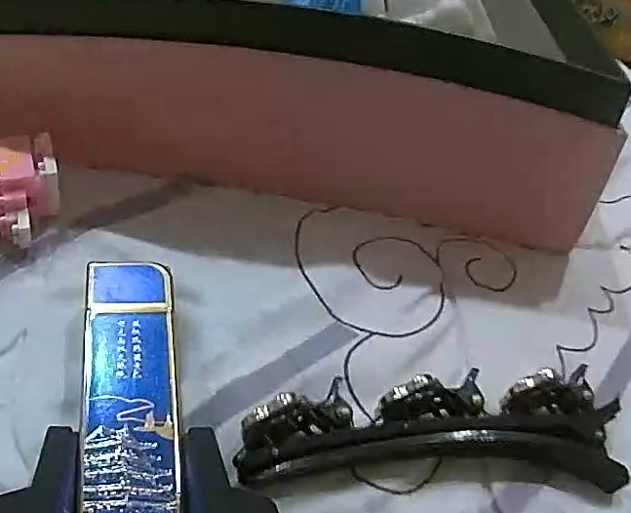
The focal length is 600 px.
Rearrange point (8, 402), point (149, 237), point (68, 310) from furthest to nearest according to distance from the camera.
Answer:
1. point (149, 237)
2. point (68, 310)
3. point (8, 402)

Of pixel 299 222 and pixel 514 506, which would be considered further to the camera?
pixel 299 222

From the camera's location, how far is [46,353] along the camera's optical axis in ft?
0.419

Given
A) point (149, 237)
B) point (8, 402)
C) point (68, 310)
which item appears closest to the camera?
point (8, 402)

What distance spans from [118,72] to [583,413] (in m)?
0.146

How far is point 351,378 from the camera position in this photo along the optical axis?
13.7 cm

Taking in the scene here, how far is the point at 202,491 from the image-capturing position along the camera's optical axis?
0.291ft

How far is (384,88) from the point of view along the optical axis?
14.9 cm

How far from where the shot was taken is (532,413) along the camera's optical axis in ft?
0.422

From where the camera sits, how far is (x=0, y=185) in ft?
0.464

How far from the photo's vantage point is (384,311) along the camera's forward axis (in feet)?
0.498

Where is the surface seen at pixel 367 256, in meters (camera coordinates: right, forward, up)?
(0.014, 0.165, 0.000)

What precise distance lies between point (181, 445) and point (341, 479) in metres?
0.036

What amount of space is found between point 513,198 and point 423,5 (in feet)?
0.207

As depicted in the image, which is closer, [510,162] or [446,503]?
[446,503]

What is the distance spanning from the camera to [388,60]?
145 mm

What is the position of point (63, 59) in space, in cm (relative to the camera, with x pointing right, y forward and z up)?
(-6.6, 14.9, 5.6)

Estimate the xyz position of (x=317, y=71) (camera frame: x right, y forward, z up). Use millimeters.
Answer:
(2, 148, 46)

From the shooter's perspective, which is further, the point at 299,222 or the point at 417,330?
the point at 299,222

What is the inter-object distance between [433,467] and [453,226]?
0.250ft

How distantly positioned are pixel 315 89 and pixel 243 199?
0.134 feet

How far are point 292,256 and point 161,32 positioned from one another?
68mm

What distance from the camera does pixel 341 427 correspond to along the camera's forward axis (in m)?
0.118
